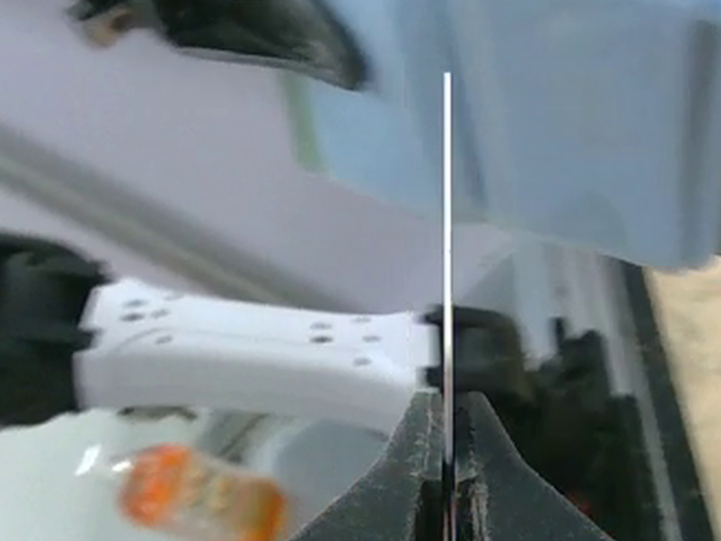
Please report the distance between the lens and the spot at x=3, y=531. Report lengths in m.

2.678 m

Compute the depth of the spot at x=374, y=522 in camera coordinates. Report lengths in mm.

87 mm

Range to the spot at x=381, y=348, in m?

0.502 m

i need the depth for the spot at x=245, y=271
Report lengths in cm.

85.3 cm

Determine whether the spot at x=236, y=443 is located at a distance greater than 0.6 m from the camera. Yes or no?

Yes

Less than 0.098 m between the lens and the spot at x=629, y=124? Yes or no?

No

